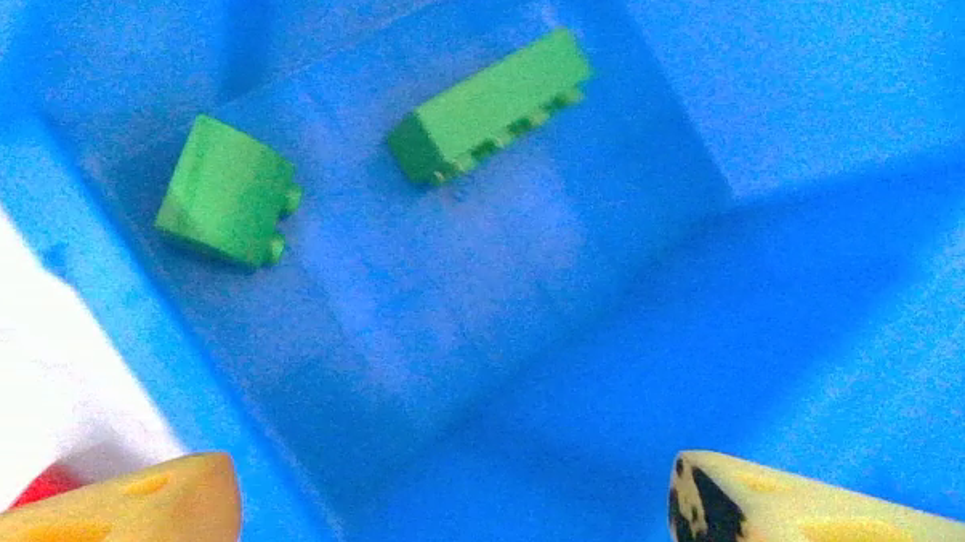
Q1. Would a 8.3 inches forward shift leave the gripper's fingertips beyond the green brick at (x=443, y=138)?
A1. Yes

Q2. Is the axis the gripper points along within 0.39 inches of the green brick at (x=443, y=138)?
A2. No

